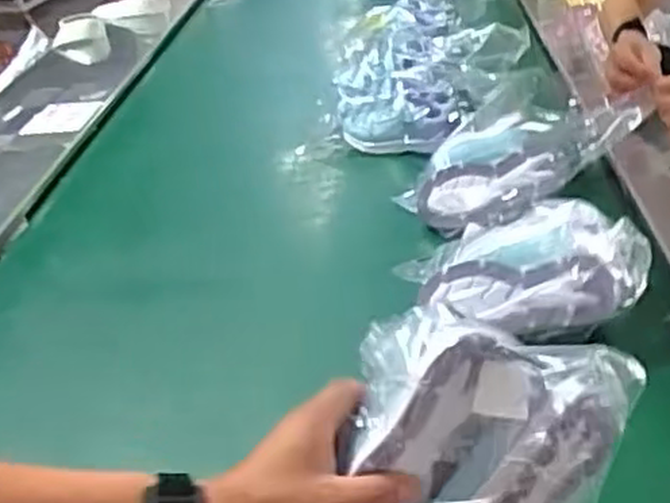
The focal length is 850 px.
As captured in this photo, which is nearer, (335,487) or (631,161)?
(335,487)

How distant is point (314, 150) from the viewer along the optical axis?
4.286 ft

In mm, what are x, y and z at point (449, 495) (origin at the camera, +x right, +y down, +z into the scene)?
(75, 158, 558)

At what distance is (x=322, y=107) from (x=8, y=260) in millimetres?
572

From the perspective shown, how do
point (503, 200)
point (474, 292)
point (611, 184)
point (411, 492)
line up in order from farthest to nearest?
1. point (611, 184)
2. point (503, 200)
3. point (474, 292)
4. point (411, 492)

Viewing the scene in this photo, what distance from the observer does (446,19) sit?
5.297 feet

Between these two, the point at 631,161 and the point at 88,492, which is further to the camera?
the point at 631,161

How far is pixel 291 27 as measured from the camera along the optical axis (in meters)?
2.036

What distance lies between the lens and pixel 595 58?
1.512 meters

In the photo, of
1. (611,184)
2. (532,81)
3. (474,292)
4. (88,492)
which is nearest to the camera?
(88,492)

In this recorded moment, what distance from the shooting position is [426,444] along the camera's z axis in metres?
0.567

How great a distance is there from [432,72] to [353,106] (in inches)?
5.26

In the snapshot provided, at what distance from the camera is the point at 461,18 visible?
1.595m

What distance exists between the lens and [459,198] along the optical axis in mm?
1014

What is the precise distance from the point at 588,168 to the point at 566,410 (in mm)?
611

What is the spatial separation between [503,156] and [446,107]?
0.212 m

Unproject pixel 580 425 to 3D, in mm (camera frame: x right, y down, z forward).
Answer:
(160, 113, 549)

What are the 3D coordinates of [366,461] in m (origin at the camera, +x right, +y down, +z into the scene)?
(0.021, 0.137, 0.563)

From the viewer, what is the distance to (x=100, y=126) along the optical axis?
1495 millimetres

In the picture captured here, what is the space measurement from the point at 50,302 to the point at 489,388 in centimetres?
59.1

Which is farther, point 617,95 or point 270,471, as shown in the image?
point 617,95

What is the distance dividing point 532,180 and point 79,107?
877mm

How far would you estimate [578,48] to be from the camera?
5.012 feet
